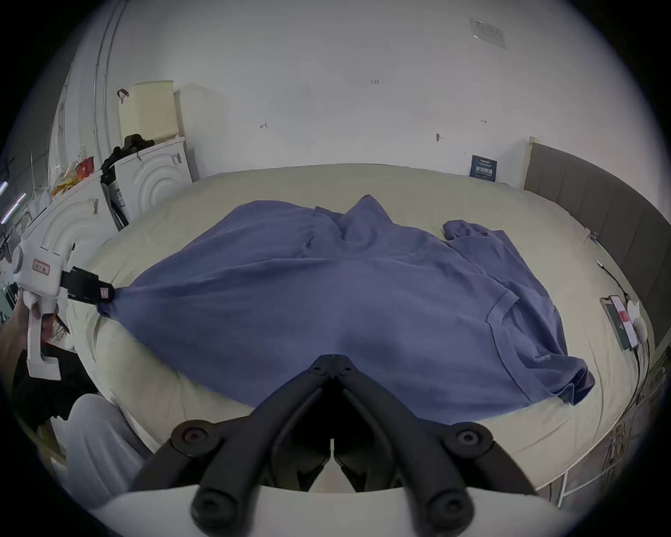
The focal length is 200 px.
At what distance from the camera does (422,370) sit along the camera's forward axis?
0.154 metres

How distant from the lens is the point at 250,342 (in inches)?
7.13

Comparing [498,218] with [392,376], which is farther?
[498,218]

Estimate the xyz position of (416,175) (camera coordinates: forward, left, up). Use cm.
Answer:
(72.3, -33.3, 38.6)

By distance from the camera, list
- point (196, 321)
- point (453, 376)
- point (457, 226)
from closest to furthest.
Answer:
point (453, 376) → point (196, 321) → point (457, 226)

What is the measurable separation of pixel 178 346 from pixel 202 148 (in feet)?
4.935

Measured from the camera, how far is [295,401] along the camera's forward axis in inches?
2.53

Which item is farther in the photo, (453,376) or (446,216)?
(446,216)

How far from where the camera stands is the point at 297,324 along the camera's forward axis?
0.197 m

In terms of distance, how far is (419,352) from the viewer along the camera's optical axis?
0.167m

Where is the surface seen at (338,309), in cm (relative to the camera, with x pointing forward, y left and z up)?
(20.9, -0.3, -4.3)

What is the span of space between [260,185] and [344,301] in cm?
62.8

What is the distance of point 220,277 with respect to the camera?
0.233 m

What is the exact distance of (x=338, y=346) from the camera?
0.180 meters

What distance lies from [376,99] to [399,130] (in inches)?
8.18

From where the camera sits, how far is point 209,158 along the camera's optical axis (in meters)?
1.085

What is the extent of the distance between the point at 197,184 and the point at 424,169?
4.274 ft

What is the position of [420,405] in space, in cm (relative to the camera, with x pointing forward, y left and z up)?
(13.2, -7.1, -11.5)

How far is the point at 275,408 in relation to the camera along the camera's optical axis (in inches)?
2.33

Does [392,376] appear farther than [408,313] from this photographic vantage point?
No

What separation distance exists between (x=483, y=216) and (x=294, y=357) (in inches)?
20.01

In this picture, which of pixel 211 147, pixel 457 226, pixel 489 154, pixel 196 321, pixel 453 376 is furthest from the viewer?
pixel 211 147

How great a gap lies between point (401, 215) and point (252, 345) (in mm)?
358
